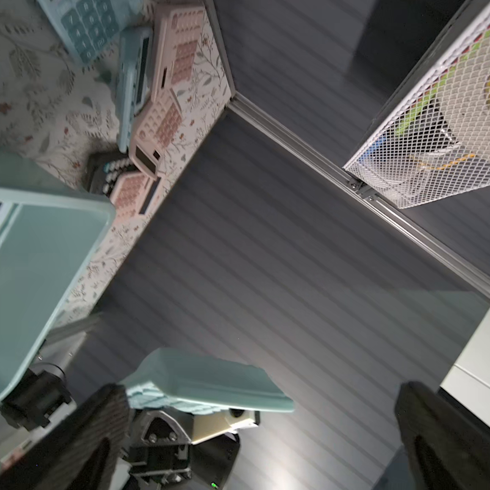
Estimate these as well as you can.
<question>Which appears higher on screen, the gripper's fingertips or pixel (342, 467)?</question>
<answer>The gripper's fingertips</answer>
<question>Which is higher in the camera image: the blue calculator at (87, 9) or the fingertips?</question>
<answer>The blue calculator at (87, 9)</answer>
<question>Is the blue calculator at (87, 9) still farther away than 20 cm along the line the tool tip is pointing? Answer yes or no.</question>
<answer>Yes</answer>
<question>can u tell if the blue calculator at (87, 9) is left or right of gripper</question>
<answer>Left</answer>
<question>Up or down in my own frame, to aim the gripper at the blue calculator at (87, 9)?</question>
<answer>Up</answer>
